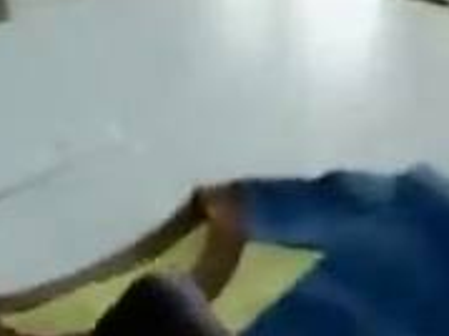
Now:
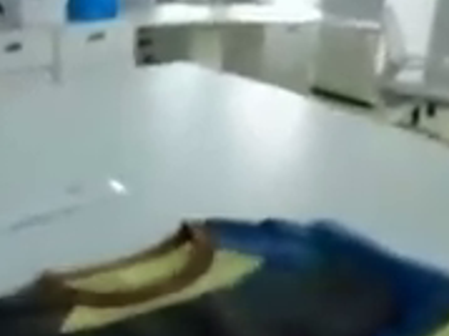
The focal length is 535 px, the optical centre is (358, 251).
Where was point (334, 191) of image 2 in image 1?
[422, 115]
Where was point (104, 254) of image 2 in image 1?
[70, 262]
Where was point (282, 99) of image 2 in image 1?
out of view
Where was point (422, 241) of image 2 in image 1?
out of view
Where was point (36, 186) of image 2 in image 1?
[12, 144]
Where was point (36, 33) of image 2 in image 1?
out of view
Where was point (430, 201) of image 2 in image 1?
out of view
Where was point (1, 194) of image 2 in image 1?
out of view
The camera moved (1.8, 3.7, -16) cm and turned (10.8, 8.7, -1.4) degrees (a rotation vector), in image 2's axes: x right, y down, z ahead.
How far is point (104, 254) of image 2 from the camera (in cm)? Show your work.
Match in image 1: (70, 262)
Lens distortion: too large to triangulate
Depth by eye ~ 36.6 cm
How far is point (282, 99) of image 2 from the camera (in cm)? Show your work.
Match in image 1: out of view, so can't triangulate
Depth by eye ~ 86.1 cm
